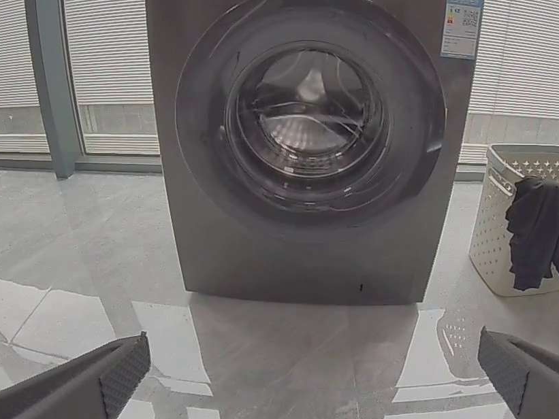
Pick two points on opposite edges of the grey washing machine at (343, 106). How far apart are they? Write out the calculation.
Real span ≈ 57.6 cm
Edges: (155, 103), (467, 108)
Span in the image = sqrt((467 - 155)^2 + (108 - 103)^2) = 312 px
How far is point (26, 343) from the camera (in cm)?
63.2
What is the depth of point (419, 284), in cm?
78.8
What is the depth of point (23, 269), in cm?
85.3
